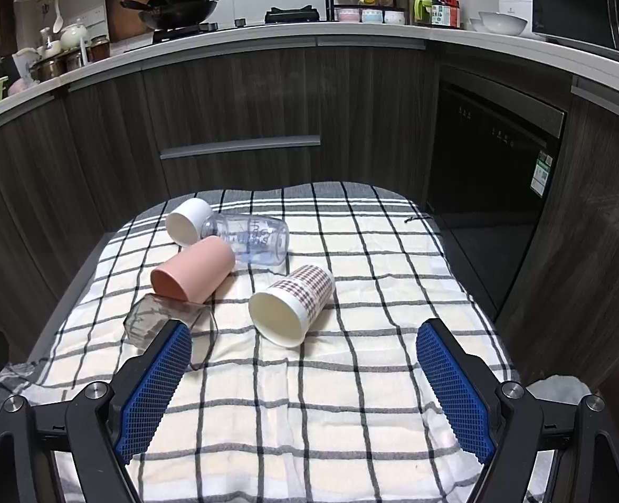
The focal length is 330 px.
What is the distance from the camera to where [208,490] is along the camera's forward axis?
22.6cm

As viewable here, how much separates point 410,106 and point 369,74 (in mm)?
185

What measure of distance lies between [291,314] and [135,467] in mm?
232

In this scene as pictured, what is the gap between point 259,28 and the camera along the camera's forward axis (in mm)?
813

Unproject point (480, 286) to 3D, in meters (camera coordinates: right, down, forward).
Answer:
(0.479, 0.102, 0.820)

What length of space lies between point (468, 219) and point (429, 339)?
89.0 cm

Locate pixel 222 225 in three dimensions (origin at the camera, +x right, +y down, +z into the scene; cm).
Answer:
(-12.5, -3.7, 45.9)

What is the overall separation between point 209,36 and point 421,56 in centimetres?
68.9

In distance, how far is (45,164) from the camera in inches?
33.41

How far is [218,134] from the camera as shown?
1050 millimetres

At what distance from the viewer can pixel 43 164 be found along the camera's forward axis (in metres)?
0.835

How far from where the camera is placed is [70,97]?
0.888 m

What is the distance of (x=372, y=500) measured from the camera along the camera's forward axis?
218 mm

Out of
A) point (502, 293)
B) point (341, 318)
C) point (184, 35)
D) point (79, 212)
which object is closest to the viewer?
point (341, 318)

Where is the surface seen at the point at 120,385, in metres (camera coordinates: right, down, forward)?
(-0.053, 0.038, 0.074)

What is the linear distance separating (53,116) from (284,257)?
110.2 centimetres

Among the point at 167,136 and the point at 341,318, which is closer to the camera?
the point at 341,318

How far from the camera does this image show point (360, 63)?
91.2 cm

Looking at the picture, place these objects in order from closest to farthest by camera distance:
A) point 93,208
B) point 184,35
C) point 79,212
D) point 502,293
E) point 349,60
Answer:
point 502,293, point 349,60, point 184,35, point 79,212, point 93,208

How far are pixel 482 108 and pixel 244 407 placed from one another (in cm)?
81.6

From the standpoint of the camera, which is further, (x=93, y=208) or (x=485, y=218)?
(x=93, y=208)

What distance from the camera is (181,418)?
0.285 metres

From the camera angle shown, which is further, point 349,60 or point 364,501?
point 349,60
